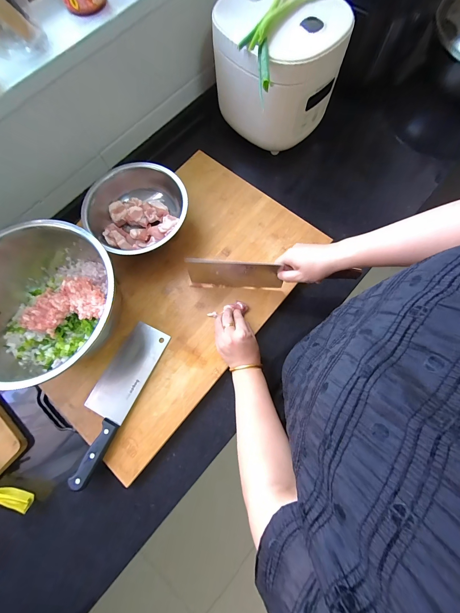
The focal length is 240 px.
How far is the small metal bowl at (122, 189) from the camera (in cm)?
50.8
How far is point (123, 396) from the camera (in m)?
0.42
